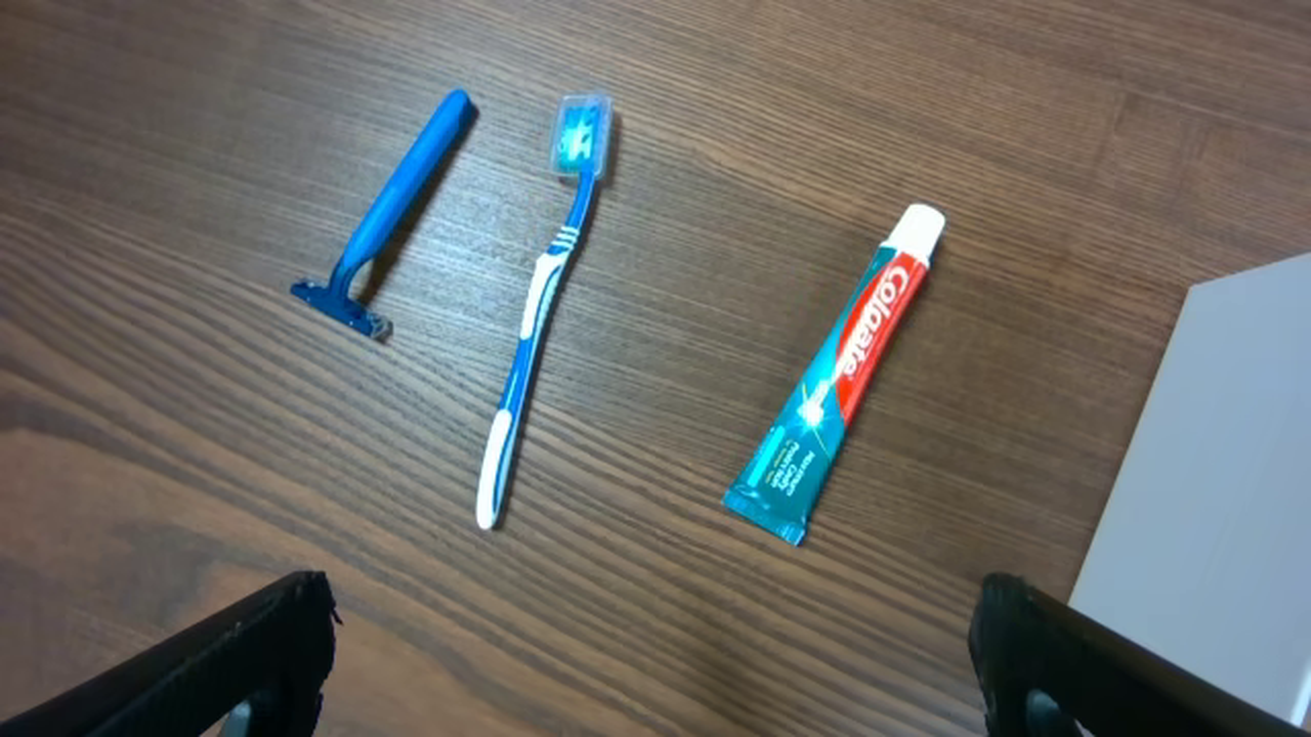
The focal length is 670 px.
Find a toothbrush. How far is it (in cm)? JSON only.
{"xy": [580, 140], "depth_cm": 27.8}
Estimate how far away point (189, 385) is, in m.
0.289
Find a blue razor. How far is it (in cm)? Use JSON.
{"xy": [330, 299], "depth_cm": 27.8}
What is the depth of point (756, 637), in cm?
26.9
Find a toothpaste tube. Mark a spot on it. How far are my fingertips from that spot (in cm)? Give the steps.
Where the fingertips would meet: pixel (649, 605), depth ≈ 9.5 cm
Toothpaste tube: pixel (771, 494), depth ≈ 26.4 cm
Ahead = object depth − fingertip depth = 26.4 − 9.5 = 16.9 cm
Right of the fingertips ≈ 4.6 cm
Down from the fingertips ≈ 1.6 cm
Total distance = √(ahead² + right² + down²) = √(16.9² + 4.6² + 1.6²) = 17.6 cm
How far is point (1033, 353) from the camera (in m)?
0.275
